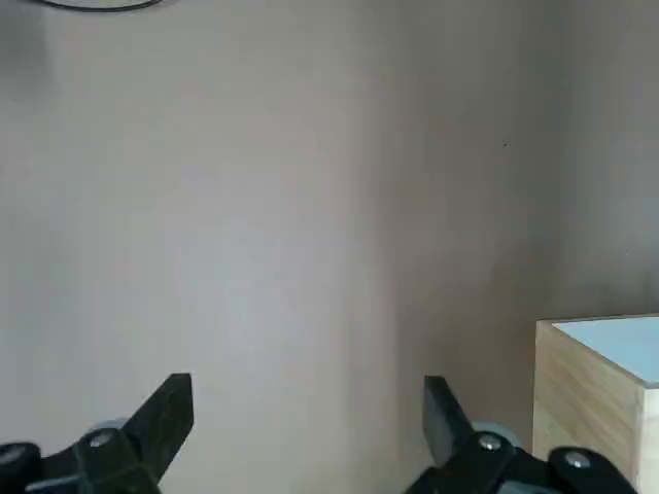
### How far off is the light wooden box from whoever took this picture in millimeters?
474

